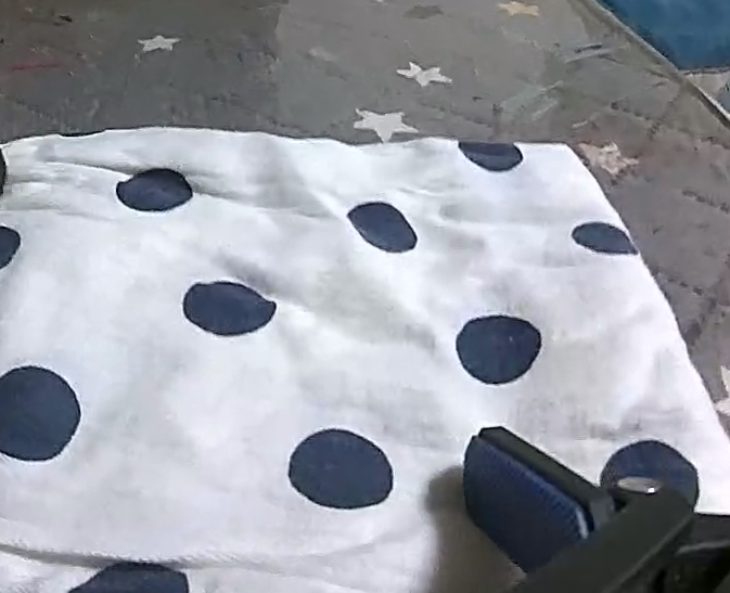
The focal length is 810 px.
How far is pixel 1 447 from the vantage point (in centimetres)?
14.5

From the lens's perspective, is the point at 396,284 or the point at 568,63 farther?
the point at 568,63

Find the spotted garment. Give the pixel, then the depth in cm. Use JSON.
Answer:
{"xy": [258, 314], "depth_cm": 18.6}

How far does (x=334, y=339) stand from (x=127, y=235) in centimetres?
5.9

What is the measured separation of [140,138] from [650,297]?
5.90 inches

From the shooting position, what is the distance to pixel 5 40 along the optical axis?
0.399 metres

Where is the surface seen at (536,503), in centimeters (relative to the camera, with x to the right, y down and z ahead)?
(2.7, 3.1, 11.8)

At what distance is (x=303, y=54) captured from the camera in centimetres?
37.4

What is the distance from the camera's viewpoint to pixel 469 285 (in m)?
0.204

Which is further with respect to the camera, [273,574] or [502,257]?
[502,257]

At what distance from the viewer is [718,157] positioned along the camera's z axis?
30.9cm

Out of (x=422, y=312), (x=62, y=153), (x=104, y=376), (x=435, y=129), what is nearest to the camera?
(x=104, y=376)

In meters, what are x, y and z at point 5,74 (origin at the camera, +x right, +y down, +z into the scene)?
(-0.177, -0.111, 0.364)

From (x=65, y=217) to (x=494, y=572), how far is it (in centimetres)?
13.5

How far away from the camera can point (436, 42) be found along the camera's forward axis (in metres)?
0.391

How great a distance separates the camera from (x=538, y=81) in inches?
14.17

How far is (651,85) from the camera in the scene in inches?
14.22

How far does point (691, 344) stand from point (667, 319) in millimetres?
36
